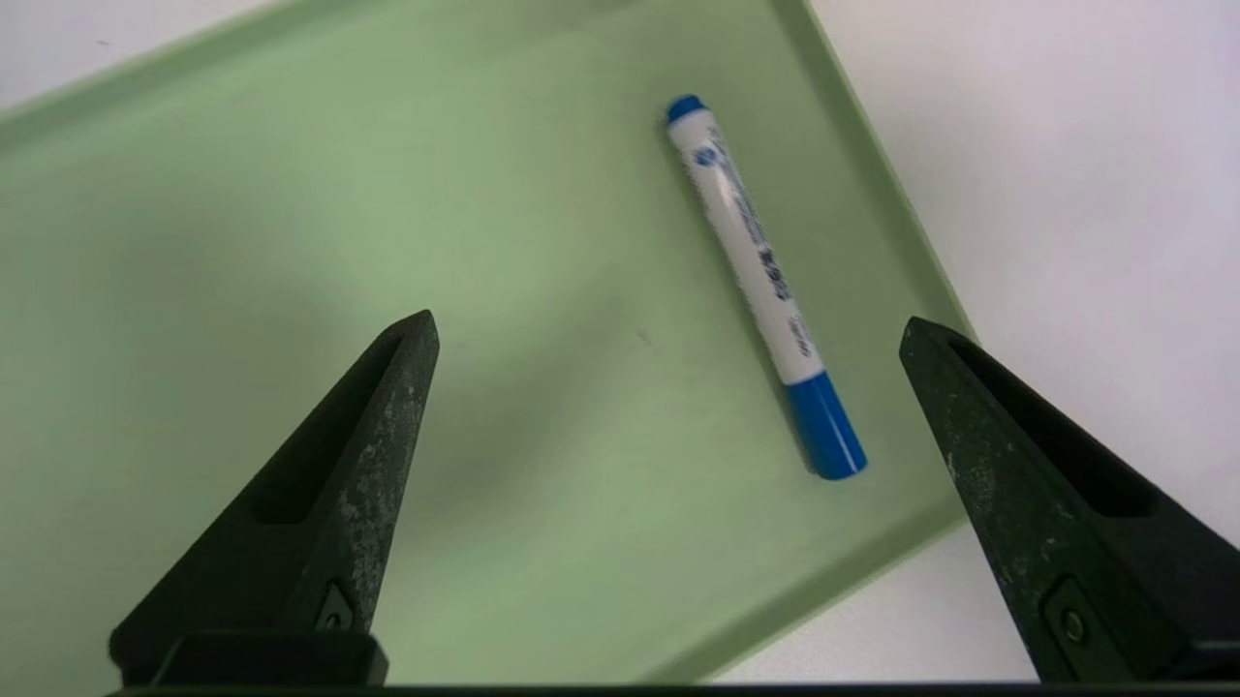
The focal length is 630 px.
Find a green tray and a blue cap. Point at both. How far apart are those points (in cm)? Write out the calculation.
Green tray: at (242, 213), depth: about 21.0 cm
Blue cap: at (825, 426), depth: about 21.9 cm
Offset across the image: about 21.3 cm
Depth offset = 21.9 - 21.0 = 0.9 cm
Straight-line distance = sqrt(offset across the image^2 + depth offset^2) = sqrt(21.3^2 + 0.9^2) = 21.3 cm
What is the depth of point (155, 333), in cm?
20.6
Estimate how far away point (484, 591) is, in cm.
21.6
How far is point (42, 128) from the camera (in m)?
0.20
